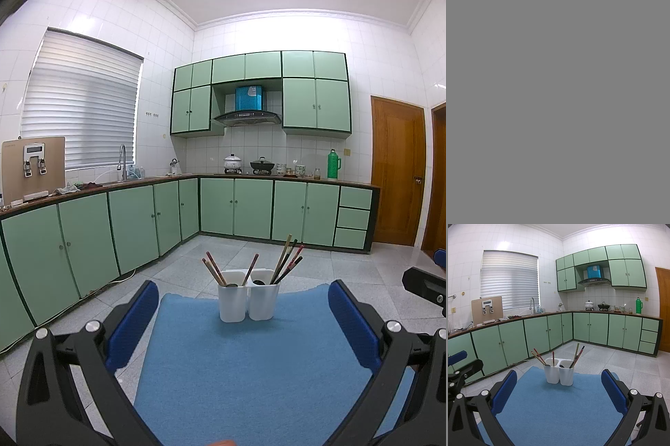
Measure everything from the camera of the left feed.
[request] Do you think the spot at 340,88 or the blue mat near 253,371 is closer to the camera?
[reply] the blue mat near 253,371
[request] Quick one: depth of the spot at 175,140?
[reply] 290 cm
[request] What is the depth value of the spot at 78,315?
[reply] 110 cm
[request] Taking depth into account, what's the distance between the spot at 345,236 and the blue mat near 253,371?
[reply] 216 cm
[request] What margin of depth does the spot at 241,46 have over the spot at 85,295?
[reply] 119 cm
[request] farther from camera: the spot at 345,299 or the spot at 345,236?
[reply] the spot at 345,236
